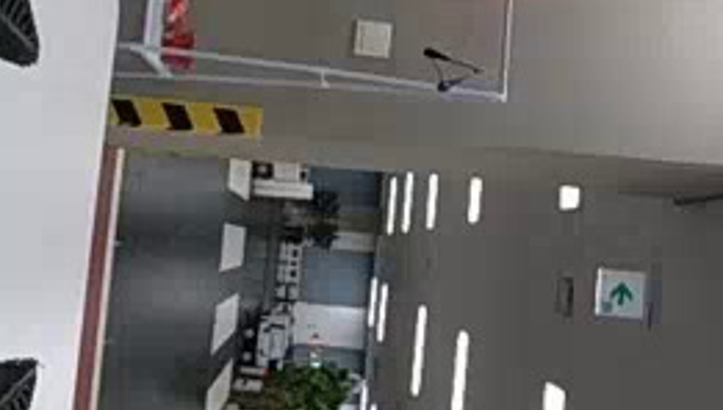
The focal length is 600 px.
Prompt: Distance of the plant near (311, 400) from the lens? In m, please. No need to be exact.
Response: 8.93

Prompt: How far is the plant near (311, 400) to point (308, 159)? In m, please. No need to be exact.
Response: 7.02

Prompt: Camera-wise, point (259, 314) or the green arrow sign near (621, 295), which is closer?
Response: green arrow sign near (621, 295)

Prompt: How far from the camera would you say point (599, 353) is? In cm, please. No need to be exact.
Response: 361

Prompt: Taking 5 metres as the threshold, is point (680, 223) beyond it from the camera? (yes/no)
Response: No

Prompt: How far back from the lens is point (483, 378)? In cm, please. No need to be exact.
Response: 572

